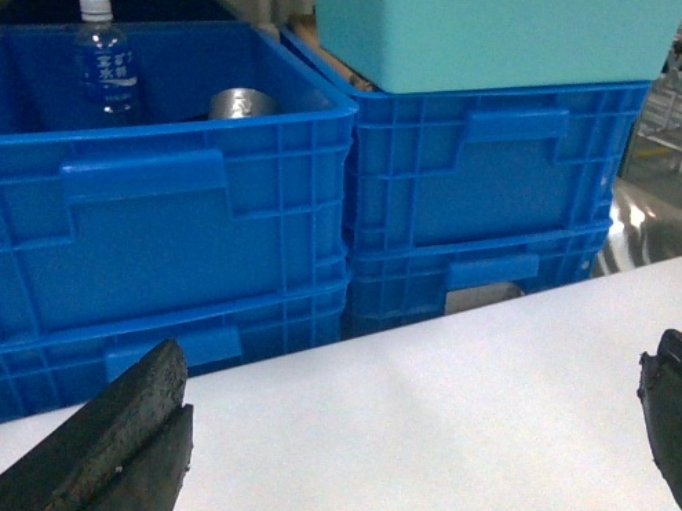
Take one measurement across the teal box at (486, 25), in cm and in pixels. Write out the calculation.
Physical size ≈ 35.4 cm
Edges: (317, 19), (674, 33)
Size in pixels = √((674 − 317)² + (33 − 19)²) = 357 px
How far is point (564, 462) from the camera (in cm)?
39.7
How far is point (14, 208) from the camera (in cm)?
36.4
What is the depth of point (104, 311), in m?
0.42
